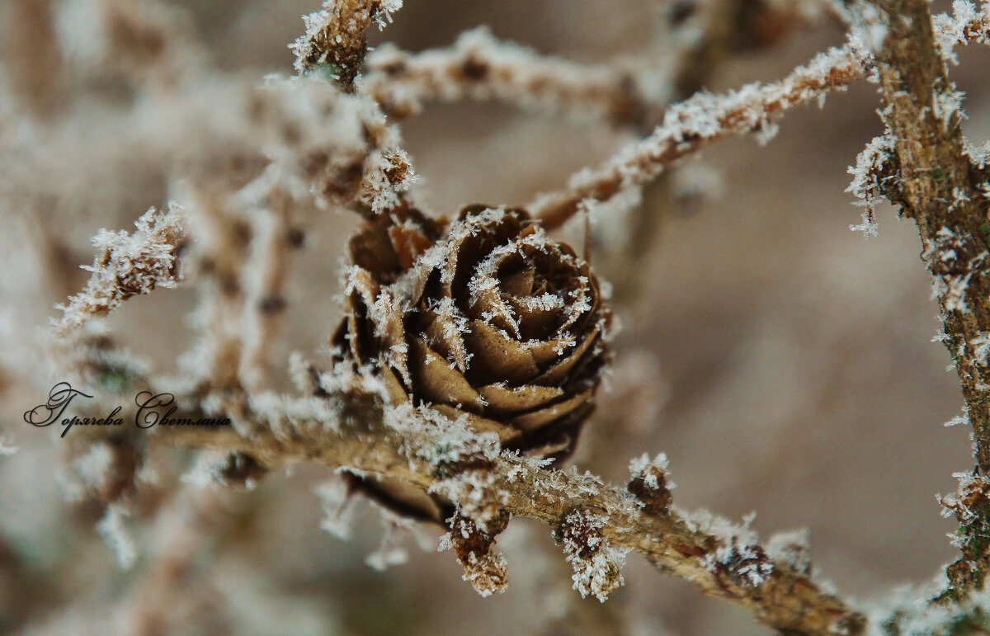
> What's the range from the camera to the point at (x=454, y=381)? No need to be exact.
roughly 7 cm
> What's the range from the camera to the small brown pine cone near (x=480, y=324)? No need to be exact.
roughly 7 cm
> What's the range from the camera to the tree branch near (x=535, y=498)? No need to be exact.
roughly 7 cm
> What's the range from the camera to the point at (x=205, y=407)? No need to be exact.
roughly 7 cm
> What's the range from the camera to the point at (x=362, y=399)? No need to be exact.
roughly 7 cm
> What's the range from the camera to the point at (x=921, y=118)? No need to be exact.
roughly 6 cm
